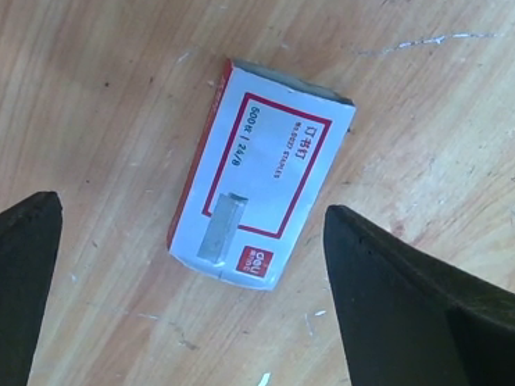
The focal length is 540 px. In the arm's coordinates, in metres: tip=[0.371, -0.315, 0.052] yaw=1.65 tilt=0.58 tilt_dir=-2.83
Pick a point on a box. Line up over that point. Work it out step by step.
Box: pixel (274, 133)
Spot straight below the gripper: (200, 180)
Error right in the image ≈ 0.021 m
Error up in the image ≈ 0.017 m
Image right, in the arm's axes = (cos(yaw), sin(yaw)) = (cos(1.65), sin(1.65)) = (-0.079, 0.997)
Image up, in the arm's axes = (-sin(yaw), cos(yaw)) = (-0.997, -0.079)
Move = error right × image right + error up × image up = 0.021 × (-0.079, 0.997) + 0.017 × (-0.997, -0.079) = (-0.019, 0.020) m
Goal = tip + move = (0.371, -0.315) + (-0.019, 0.020) = (0.352, -0.295) m
Distance to move = √((-0.019)² + 0.020²) = 0.028 m
Lined up before moving (within 0.02 m)? 0.028 ≥ 0.02, so no
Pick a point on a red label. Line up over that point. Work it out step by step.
Red label: pixel (256, 261)
Spot straight below the gripper: (200, 180)
Error right in the image ≈ 0.019 m
Error up in the image ≈ -0.028 m
Image right, in the arm's axes = (cos(yaw), sin(yaw)) = (cos(1.65), sin(1.65)) = (-0.079, 0.997)
Image up, in the arm's axes = (-sin(yaw), cos(yaw)) = (-0.997, -0.079)
Move = error right × image right + error up × image up = 0.019 × (-0.079, 0.997) + (-0.028) × (-0.997, -0.079) = (0.026, 0.021) m
Goal = tip + move = (0.371, -0.315) + (0.026, 0.021) = (0.397, -0.294) m
Distance to move = √(0.026² + 0.021²) = 0.033 m
Lined up before moving (within 0.02 m)? 0.033 ≥ 0.02, so no
